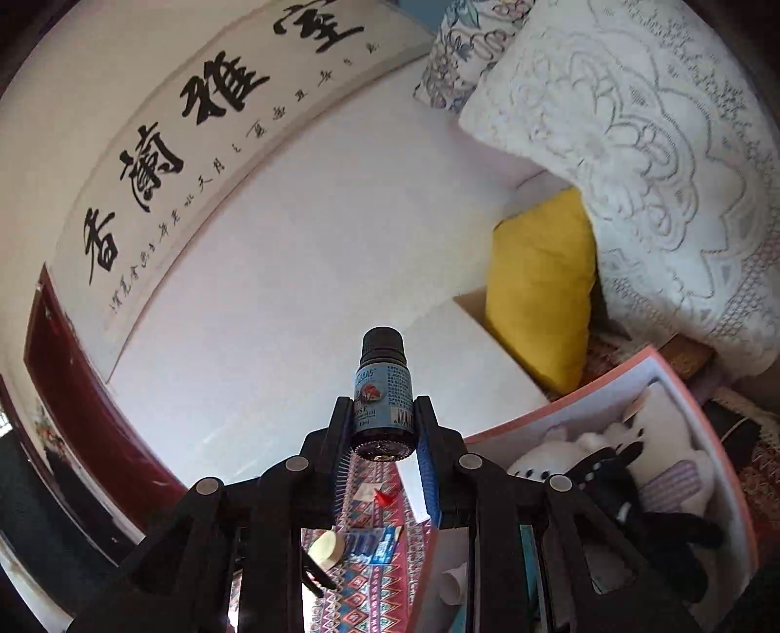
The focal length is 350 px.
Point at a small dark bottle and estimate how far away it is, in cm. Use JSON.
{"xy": [383, 390], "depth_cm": 10.7}
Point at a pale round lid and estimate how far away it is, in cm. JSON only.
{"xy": [325, 549], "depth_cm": 57.6}
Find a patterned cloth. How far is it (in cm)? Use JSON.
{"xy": [370, 585], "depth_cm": 46.0}
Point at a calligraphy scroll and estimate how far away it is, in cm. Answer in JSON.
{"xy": [194, 146], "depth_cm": 73.2}
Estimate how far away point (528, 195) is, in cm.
77.1
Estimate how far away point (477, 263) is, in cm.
82.6
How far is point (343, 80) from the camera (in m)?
0.714
